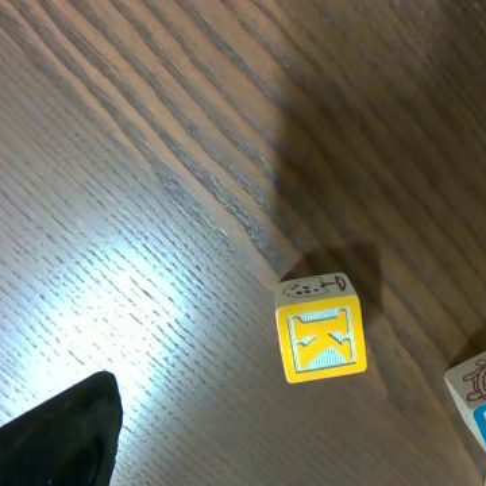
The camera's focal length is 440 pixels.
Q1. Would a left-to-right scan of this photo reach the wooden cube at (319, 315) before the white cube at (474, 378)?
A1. yes

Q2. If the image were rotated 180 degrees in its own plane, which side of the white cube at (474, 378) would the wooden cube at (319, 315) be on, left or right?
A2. right

